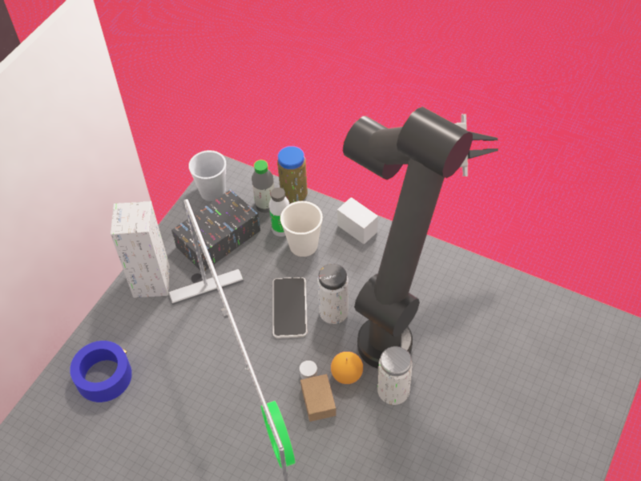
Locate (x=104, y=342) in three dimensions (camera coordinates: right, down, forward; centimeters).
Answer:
(-43.5, 20.6, 180.3)

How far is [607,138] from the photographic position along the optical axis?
10.210 feet

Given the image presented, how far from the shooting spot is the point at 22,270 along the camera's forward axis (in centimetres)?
210.7

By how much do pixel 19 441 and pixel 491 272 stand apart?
102.4 centimetres

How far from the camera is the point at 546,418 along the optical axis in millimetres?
1728

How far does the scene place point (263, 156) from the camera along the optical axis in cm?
310.9

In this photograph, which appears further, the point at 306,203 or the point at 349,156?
the point at 306,203

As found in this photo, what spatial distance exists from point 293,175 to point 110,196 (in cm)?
60.5

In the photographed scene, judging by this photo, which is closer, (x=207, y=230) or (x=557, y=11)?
(x=207, y=230)

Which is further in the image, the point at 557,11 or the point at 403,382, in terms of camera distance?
the point at 557,11

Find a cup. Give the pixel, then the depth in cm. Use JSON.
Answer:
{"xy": [207, 169], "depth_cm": 207.6}

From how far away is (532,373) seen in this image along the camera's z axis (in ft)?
5.864

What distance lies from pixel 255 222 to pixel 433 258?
40.0 cm

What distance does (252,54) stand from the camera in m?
3.424

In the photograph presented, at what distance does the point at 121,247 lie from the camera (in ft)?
5.828

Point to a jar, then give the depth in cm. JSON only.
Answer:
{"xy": [333, 293], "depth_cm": 177.1}

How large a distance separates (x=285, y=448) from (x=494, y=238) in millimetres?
1572

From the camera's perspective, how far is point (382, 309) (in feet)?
5.466

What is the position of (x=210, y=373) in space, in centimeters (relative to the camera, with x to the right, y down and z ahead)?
(-22.2, 26.9, 180.8)
